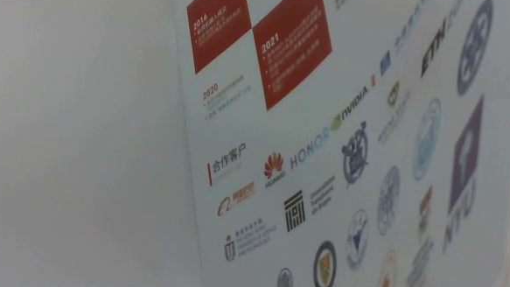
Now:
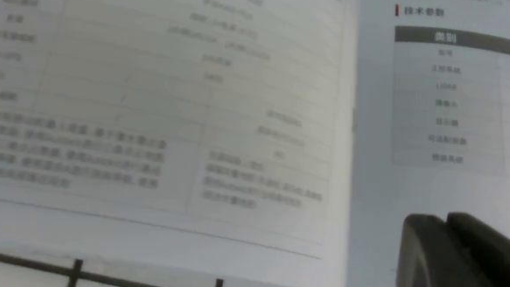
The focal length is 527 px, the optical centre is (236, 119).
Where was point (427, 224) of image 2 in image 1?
on the gripper
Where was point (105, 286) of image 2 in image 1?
out of view
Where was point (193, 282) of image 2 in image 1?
out of view
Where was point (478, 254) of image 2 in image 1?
on the gripper
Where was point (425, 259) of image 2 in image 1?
on the gripper
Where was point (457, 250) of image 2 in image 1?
on the gripper
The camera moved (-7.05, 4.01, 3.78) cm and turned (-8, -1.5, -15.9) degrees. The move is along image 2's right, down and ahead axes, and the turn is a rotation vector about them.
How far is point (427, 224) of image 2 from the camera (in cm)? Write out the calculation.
In image 1: it moves with the camera, so can't triangulate
Estimated depth: about 10.4 cm
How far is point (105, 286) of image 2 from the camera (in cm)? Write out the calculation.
In image 1: out of view, so can't triangulate
Estimated depth: about 18.7 cm
